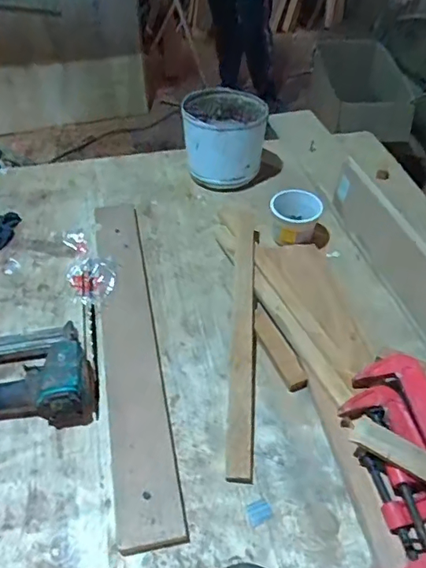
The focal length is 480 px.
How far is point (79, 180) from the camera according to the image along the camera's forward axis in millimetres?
1074

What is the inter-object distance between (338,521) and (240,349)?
0.891 ft

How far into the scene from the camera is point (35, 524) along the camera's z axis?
0.580 meters

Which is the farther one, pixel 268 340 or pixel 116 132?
pixel 116 132

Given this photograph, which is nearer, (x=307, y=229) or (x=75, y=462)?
(x=75, y=462)

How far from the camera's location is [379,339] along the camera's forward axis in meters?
0.774

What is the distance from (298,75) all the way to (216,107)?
1797 millimetres

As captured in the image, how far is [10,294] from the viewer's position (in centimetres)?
85.5

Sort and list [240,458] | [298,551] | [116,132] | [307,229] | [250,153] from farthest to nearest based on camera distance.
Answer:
1. [116,132]
2. [250,153]
3. [307,229]
4. [240,458]
5. [298,551]

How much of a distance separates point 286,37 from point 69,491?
8.184 feet

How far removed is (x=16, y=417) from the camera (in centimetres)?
67.8

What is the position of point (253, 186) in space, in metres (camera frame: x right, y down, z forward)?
(0.087, -0.212, 1.049)

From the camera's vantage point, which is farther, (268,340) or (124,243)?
(124,243)

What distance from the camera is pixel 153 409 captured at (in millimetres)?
682

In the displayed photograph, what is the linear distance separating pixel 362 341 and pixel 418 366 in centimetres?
11.6

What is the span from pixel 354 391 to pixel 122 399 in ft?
1.076

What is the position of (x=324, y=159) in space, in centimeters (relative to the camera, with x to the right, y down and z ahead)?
(25.2, -28.0, 109.0)

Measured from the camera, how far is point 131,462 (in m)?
0.624

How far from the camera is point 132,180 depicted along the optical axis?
3.463 feet

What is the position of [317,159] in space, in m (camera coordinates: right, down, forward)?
(0.237, -0.281, 1.093)

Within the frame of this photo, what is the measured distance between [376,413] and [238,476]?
199 mm

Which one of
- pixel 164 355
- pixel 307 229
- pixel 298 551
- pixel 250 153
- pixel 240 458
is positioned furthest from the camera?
pixel 250 153

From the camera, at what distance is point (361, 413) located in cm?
63.1
